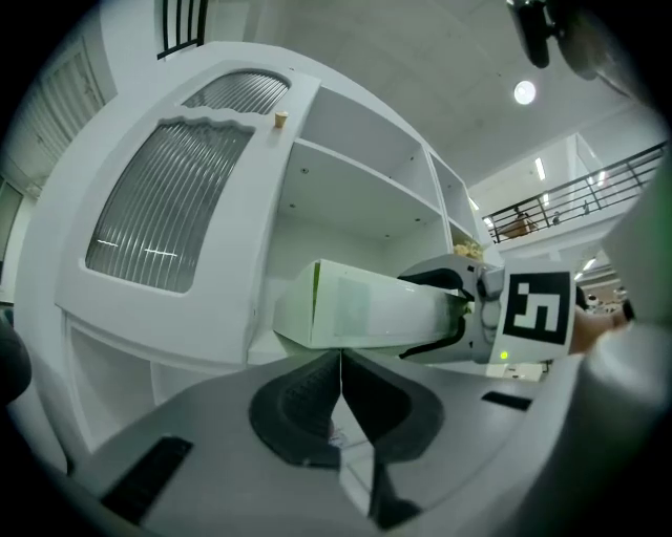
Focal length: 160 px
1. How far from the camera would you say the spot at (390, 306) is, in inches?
Roughly 5.3 inches.
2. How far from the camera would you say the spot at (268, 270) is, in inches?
Roughly 15.2 inches.
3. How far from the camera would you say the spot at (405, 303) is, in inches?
Roughly 5.6 inches.
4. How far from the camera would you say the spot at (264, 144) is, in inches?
Roughly 6.9 inches.
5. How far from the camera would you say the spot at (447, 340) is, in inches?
Roughly 5.9 inches.
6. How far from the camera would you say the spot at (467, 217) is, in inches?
Roughly 20.8 inches.
